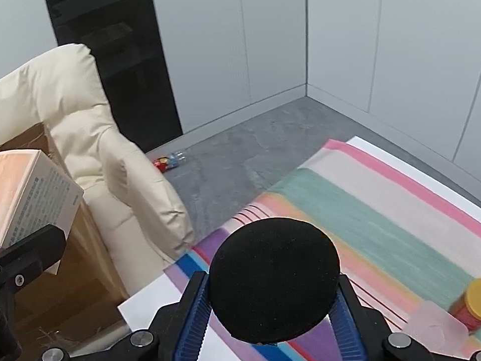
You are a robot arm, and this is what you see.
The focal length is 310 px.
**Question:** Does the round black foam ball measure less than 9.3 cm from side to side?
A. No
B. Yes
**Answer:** B. Yes

